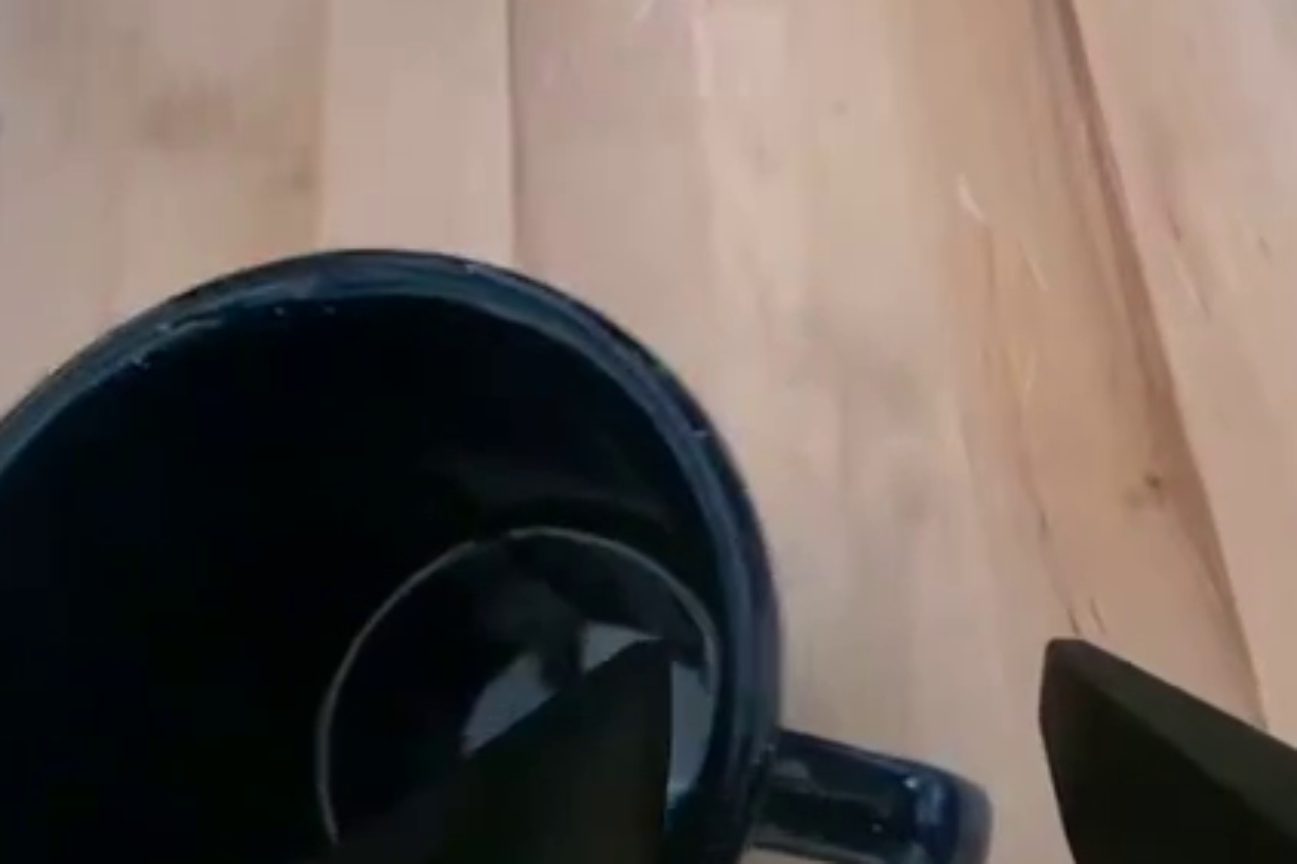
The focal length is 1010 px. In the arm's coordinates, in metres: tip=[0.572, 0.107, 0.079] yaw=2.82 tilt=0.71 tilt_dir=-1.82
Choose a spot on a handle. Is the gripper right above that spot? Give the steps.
Handle: at (862, 810)
Where the gripper would land: (868, 757)
Error right in the image ~ -0.002 m
Error up in the image ~ -0.012 m
Image right, in the arm's axes = (cos(yaw), sin(yaw)) = (cos(2.82), sin(2.82)) = (-0.949, 0.316)
Image up, in the arm's axes = (-sin(yaw), cos(yaw)) = (-0.316, -0.949)
Move = error right * image right + error up * image up = -0.002 * (-0.949, 0.316) + (-0.012) * (-0.316, -0.949) = (0.006, 0.011) m
New position = tip + move = (0.572, 0.107) + (0.006, 0.011) = (0.578, 0.118) m
Length of the move = sqrt(0.006**2 + 0.011**2) = 0.013 m
Lined up (within 0.02 m)? 0.013 < 0.02, so yes
